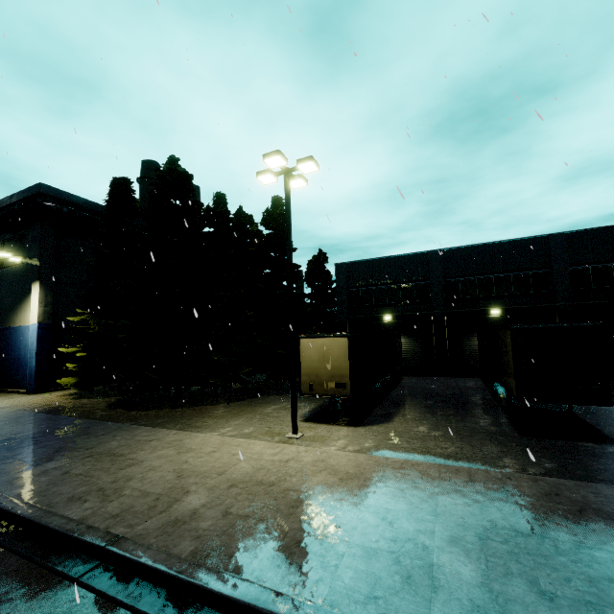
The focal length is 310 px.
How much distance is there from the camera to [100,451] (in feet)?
31.6

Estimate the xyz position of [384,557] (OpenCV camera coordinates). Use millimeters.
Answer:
(1157, 3757, 4598)

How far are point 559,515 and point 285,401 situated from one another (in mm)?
12857

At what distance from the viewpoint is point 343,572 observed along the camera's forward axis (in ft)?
14.3

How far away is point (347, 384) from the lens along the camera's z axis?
11906 millimetres

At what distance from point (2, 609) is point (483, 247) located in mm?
27738

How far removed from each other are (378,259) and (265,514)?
77.8 ft

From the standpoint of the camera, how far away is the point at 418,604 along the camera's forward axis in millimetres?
3783

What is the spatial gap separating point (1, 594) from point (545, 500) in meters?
9.26

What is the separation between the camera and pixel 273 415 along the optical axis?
13883 mm

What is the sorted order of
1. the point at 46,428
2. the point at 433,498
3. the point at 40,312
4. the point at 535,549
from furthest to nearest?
the point at 40,312
the point at 46,428
the point at 433,498
the point at 535,549

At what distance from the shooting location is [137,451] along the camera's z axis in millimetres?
9508

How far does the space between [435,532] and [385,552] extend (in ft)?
3.36

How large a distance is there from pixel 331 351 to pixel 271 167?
7.39 m

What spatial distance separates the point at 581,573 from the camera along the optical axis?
13.7ft

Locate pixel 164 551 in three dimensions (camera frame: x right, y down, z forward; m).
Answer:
(-2.27, 3.89, 4.89)

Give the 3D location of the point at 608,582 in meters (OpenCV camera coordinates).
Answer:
(3.94, 3.60, 4.00)

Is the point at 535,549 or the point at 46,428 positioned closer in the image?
the point at 535,549

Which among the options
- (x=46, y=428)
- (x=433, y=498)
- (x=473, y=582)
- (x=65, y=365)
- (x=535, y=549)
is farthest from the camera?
(x=65, y=365)

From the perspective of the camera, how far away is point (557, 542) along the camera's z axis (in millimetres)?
4793

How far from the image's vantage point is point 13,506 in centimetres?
645

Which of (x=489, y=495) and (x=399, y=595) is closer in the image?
(x=399, y=595)

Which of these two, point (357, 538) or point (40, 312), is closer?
point (357, 538)
